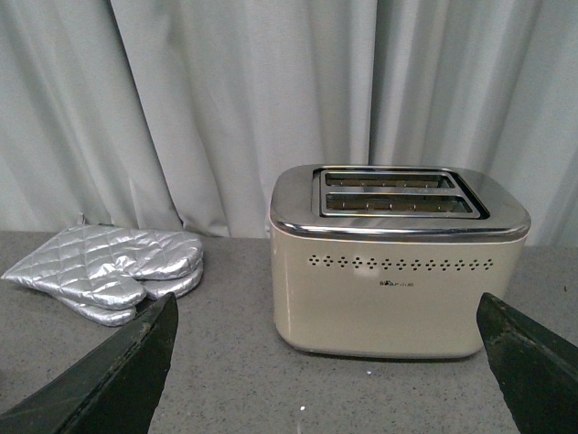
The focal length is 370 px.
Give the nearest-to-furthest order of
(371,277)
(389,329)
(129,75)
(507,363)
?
(507,363) → (371,277) → (389,329) → (129,75)

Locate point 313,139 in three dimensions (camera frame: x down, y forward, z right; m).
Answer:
(-0.113, 0.533, 0.035)

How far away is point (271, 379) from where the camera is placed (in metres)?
0.39

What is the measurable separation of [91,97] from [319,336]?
46.5cm

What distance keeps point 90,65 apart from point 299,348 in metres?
0.46

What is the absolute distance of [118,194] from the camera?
0.62m

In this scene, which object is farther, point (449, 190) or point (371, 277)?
point (449, 190)

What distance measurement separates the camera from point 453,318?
35.9cm

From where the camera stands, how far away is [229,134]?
565 millimetres

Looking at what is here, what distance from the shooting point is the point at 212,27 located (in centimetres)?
48.4

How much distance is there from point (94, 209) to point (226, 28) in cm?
39.1

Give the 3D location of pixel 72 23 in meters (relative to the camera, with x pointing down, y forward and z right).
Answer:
(-0.250, 0.469, -0.279)

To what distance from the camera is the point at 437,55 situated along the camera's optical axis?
0.50 metres

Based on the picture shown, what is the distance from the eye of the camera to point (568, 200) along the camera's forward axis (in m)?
0.56

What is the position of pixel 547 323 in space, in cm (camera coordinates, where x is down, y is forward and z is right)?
(13.3, 44.6, 32.2)

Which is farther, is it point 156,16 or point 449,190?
point 156,16

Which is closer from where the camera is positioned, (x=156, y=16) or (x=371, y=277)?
(x=371, y=277)

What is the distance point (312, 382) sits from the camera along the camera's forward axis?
0.39 metres

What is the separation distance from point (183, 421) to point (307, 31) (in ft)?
1.54

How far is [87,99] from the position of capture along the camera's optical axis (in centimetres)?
53.3

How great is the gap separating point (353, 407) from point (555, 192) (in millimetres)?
452

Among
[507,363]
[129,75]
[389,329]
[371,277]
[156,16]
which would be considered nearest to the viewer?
[507,363]

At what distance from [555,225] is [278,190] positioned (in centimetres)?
49.2
